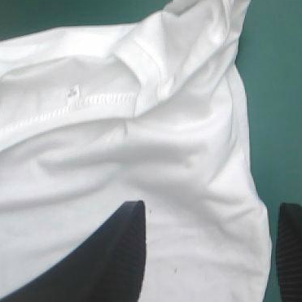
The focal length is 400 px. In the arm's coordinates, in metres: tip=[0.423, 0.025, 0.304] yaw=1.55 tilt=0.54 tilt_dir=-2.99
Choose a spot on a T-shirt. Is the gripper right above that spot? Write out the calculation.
T-shirt: pixel (110, 145)
Spot straight below the gripper: (232, 207)
Gap right in the image ≈ -0.099 m
Gap up in the image ≈ 0.048 m
Image right, in the arm's axes = (cos(yaw), sin(yaw)) = (cos(1.55), sin(1.55)) = (0.021, 1.000)
Image up, in the arm's axes = (-sin(yaw), cos(yaw)) = (-1.000, 0.021)
Move = gap right * image right + gap up * image up = -0.099 * (0.021, 1.000) + 0.048 * (-1.000, 0.021) = (-0.050, -0.098) m
Target = tip + move = (0.423, 0.025) + (-0.050, -0.098) = (0.373, -0.073) m
Length of the move = sqrt((-0.050)^2 + (-0.098)^2) = 0.110 m
Lined up (within 0.02 m)? 0.110 >= 0.02, so no
